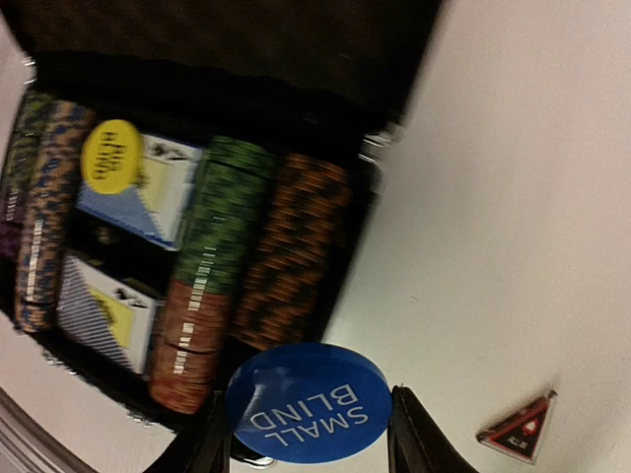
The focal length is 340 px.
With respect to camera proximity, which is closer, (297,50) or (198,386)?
(297,50)

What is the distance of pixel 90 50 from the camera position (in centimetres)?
18.3

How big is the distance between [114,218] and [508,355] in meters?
0.284

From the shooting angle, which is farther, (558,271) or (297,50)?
(558,271)

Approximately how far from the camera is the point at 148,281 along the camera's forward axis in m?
0.206

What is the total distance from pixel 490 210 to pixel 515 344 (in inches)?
3.79

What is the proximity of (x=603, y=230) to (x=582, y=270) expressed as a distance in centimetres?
3.7

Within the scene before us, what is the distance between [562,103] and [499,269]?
13.3cm

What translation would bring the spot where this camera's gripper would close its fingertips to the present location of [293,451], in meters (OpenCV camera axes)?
(-0.004, 0.015, -0.002)

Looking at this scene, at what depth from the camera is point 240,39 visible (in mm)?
151

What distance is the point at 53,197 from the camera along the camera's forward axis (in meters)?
0.192

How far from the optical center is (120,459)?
0.806 feet

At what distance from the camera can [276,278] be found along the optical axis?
0.560 ft

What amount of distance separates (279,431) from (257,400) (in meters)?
0.014

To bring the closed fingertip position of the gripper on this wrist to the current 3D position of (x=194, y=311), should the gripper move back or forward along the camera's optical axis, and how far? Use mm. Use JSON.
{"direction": "forward", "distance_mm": 84}

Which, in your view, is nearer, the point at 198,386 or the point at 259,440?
the point at 259,440

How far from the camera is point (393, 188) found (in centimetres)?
20.5

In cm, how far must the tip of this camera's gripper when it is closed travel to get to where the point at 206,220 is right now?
11.3

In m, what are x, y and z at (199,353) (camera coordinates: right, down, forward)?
(-0.063, 0.067, 0.181)

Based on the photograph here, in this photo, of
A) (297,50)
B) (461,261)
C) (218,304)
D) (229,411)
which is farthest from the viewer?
(461,261)

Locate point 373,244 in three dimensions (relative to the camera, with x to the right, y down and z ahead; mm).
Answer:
(40, 5, 208)

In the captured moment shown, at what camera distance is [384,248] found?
208mm

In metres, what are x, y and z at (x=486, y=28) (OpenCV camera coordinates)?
(0.129, -0.151, 0.190)

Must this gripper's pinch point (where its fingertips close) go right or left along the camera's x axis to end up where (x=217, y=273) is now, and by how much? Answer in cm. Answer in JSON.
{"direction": "left", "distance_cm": 4.8}

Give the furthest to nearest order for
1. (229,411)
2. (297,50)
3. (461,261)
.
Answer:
(461,261) → (297,50) → (229,411)

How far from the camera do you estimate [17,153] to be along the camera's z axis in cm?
18.9

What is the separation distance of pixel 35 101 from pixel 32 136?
28 millimetres
